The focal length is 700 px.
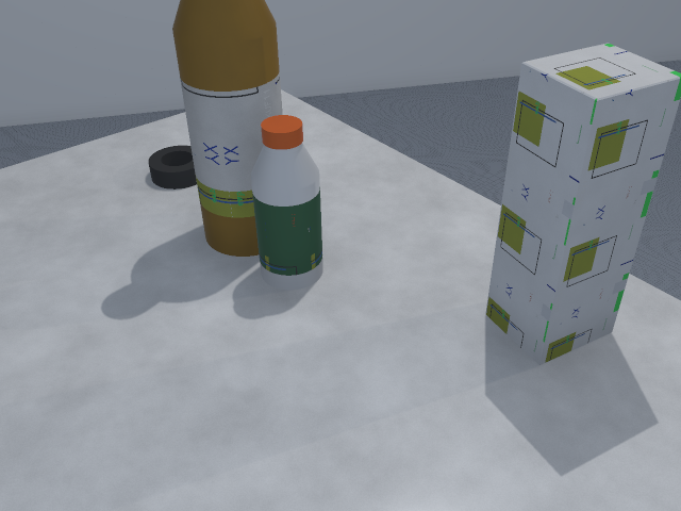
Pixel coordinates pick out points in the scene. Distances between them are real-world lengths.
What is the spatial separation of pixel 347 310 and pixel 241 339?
0.09 m

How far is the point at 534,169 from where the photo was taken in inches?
17.04

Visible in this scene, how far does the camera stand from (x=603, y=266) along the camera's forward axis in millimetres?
462

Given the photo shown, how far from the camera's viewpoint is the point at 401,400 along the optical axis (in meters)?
0.47

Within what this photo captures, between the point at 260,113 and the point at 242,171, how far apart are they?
0.05 metres

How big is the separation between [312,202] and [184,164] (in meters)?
0.25

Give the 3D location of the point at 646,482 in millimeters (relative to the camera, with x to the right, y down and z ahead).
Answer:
(184, 137, 411)

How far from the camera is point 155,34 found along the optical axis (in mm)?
2639

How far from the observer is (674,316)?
530 mm

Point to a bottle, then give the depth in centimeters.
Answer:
(287, 207), 51.7 centimeters

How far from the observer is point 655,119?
1.325 feet

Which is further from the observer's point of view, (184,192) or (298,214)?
(184,192)

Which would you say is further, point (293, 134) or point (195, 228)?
point (195, 228)

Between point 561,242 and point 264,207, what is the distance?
21.7cm

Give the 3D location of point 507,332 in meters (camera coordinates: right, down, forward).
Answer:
(0.124, 0.058, 0.515)

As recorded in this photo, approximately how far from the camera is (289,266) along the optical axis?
0.55 meters

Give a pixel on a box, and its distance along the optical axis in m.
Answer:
[577, 193], 0.405 m

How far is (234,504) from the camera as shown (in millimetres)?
407

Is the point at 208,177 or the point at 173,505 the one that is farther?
the point at 208,177
